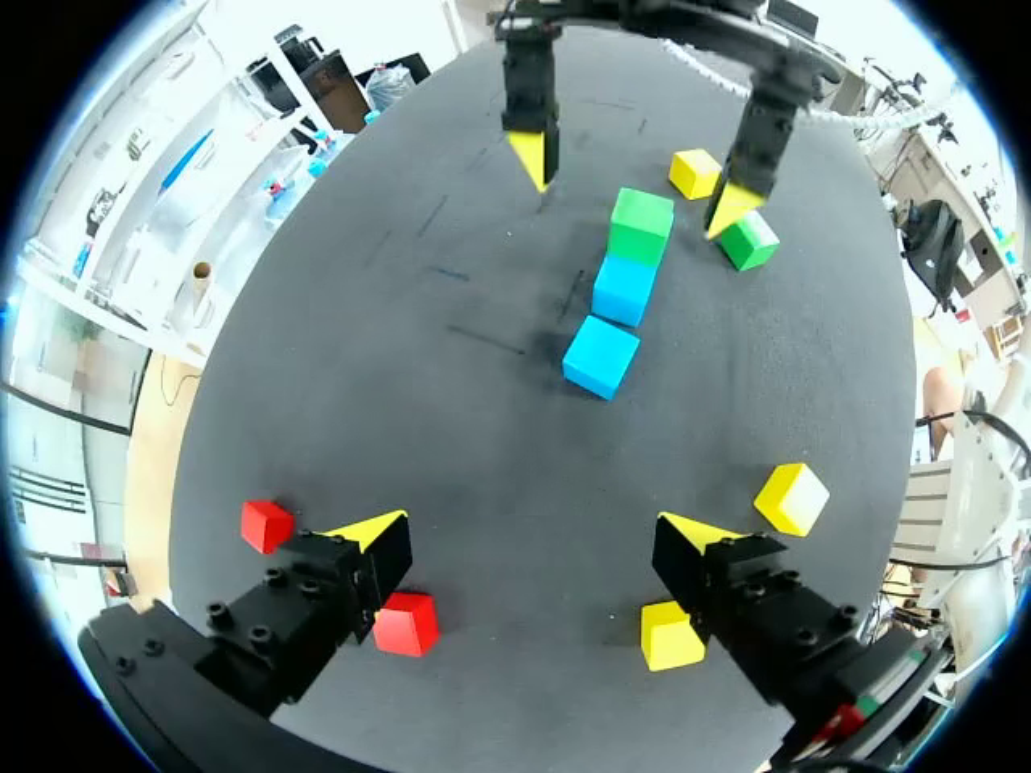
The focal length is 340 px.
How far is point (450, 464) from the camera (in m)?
0.191
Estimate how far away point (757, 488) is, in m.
0.165
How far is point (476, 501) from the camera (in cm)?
18.4
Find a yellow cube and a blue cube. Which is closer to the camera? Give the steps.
Yellow cube: at (793, 498), depth ≈ 13.4 cm
Blue cube: at (596, 363), depth ≈ 16.5 cm
Depths: 13.4 < 16.5
Answer: yellow cube
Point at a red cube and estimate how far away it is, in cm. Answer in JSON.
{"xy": [406, 620], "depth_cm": 14.3}
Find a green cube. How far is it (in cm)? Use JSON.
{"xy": [641, 216], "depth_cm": 14.9}
